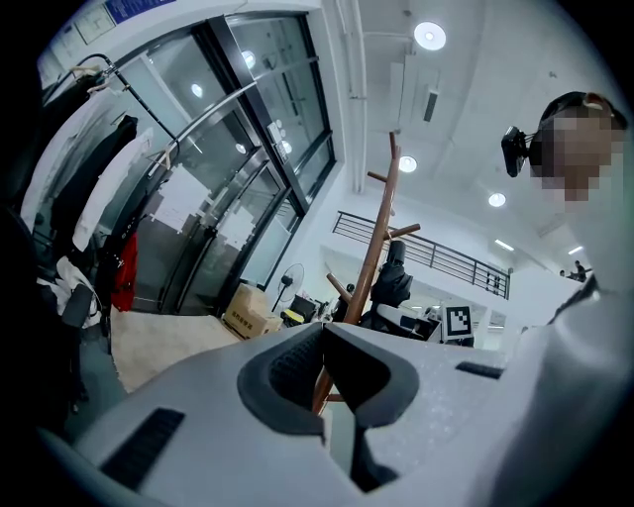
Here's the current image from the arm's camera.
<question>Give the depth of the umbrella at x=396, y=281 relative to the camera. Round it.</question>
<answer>Measured from the camera, the umbrella at x=396, y=281 is 1 foot away.</answer>
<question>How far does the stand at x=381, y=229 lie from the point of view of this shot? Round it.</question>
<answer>Looking through the camera, the stand at x=381, y=229 is about 1 foot away.</answer>
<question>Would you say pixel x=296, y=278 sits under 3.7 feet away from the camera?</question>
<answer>no</answer>
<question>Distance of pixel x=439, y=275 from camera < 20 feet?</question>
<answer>yes</answer>
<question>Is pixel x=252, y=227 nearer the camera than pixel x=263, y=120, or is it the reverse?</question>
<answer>Between pixel x=252, y=227 and pixel x=263, y=120, the one that comes first in depth is pixel x=263, y=120.</answer>
